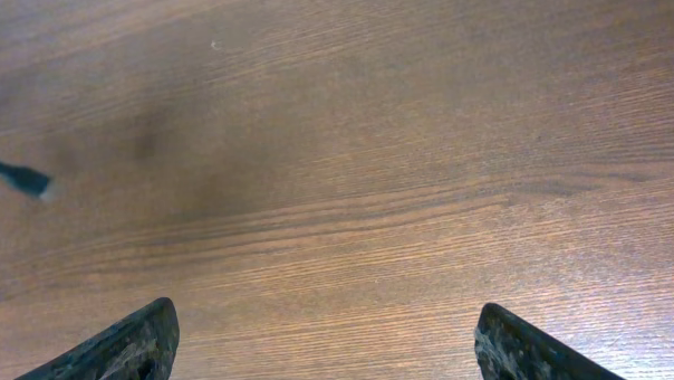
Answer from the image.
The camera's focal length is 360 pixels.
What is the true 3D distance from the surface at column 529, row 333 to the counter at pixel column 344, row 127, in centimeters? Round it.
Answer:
Approx. 27 centimeters
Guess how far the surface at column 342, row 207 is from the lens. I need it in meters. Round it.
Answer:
Approx. 0.31 meters
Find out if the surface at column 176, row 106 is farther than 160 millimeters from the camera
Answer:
Yes
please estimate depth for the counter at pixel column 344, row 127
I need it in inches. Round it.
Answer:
Approx. 13 inches
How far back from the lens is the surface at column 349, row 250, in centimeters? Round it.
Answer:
Approx. 30 centimeters
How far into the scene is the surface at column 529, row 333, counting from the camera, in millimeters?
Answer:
Approx. 77 millimeters
